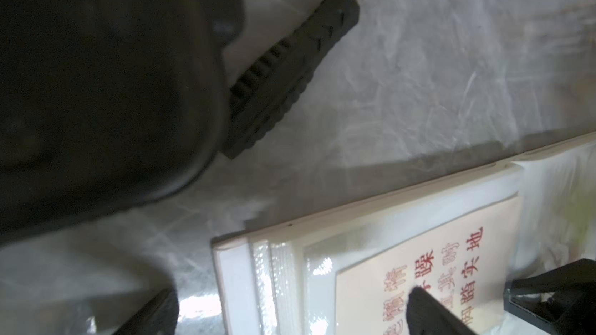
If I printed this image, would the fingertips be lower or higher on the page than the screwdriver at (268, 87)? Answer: lower
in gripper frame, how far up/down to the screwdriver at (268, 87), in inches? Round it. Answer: up: 3
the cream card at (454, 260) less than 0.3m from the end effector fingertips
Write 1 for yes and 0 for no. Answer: 1
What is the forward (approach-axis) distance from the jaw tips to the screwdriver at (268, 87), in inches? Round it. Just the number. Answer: 1
